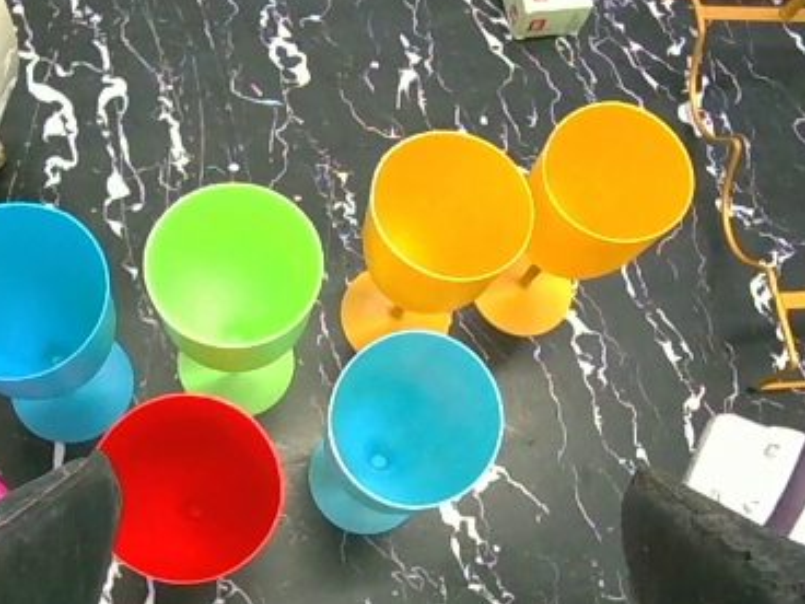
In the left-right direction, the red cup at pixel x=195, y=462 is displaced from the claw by 90 mm left.
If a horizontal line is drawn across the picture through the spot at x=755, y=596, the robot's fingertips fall above it.
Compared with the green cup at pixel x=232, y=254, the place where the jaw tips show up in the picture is lower.
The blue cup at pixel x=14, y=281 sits 343 mm from the gripper's fingertips.
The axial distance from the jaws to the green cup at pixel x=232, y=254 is 254 mm.
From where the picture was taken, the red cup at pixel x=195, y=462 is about 434 mm away.
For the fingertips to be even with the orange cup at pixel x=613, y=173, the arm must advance 327 mm.
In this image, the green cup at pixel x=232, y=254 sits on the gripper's left.
